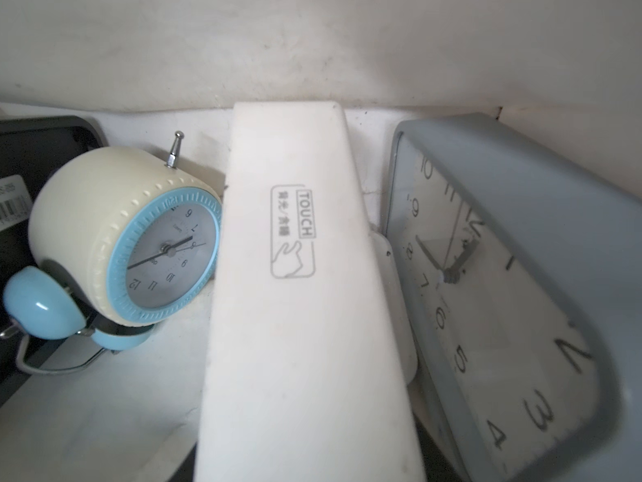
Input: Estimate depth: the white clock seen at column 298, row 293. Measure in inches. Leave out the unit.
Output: 2.8
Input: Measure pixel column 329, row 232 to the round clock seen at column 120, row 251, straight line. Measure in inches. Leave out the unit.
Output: 3.6
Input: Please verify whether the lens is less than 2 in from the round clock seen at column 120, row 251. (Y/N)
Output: N
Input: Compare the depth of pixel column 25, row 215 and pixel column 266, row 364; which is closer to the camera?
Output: pixel column 266, row 364
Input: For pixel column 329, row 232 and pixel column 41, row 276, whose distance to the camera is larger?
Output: pixel column 41, row 276
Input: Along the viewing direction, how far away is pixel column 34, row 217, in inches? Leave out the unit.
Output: 4.6
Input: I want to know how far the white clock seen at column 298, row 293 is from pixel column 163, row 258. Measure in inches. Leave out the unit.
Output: 4.0
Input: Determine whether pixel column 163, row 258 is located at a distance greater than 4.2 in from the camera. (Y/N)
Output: Y
